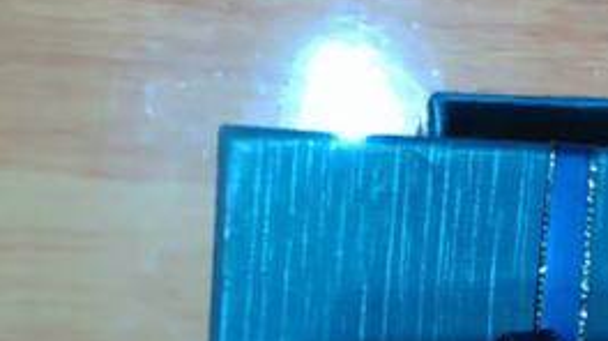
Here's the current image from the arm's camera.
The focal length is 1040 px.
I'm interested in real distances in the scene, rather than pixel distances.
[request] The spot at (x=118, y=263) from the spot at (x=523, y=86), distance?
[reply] 14 centimeters
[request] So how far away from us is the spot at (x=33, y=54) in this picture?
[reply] 34 centimeters
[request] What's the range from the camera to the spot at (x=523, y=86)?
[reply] 34 centimeters
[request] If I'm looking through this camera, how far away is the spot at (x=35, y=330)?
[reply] 34 centimeters
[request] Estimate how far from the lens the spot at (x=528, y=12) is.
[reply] 34 centimeters
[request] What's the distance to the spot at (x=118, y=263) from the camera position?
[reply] 34 centimeters
